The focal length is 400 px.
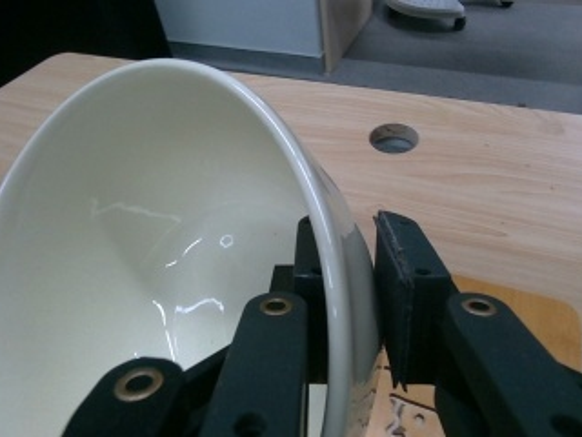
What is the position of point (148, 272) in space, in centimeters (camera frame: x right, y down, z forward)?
(-6.3, 2.4, 18.0)

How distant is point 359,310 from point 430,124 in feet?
1.199

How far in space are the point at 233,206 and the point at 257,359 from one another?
0.398 feet

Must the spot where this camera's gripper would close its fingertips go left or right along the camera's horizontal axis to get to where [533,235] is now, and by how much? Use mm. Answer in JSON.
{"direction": "right", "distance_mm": 171}

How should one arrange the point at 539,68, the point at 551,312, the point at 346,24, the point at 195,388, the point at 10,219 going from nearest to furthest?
the point at 195,388 → the point at 10,219 → the point at 551,312 → the point at 539,68 → the point at 346,24

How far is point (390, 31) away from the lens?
1.790 meters

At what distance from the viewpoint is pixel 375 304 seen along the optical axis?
0.286 feet

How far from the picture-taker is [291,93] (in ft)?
1.550

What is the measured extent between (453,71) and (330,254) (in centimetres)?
166.7

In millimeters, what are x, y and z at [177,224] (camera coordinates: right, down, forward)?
(-50, 3, 180)

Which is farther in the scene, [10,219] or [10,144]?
[10,144]

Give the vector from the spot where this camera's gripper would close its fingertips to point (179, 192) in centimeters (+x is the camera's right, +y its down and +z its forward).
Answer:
(-6.5, -1.8, 6.4)

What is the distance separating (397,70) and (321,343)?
1671 mm

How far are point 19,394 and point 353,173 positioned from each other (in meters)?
0.289

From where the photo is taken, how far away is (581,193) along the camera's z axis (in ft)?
1.022

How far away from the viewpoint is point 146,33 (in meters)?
1.528

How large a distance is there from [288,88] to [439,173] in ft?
0.733

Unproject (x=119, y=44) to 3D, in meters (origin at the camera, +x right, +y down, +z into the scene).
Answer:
(-0.651, -0.663, 1.551)

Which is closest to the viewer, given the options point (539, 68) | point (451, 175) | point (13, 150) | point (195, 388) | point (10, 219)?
point (195, 388)

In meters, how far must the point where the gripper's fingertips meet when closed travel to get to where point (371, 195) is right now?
0.241

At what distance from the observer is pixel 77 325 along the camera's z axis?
6.71 inches

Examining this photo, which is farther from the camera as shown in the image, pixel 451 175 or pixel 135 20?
pixel 135 20

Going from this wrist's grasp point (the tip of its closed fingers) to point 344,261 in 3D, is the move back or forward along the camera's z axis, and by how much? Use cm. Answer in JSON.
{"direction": "back", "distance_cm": 3.5}

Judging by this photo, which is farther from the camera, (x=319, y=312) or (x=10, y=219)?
(x=10, y=219)

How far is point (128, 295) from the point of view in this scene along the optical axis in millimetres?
178

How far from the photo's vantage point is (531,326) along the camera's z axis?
244 millimetres

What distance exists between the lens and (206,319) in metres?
0.171
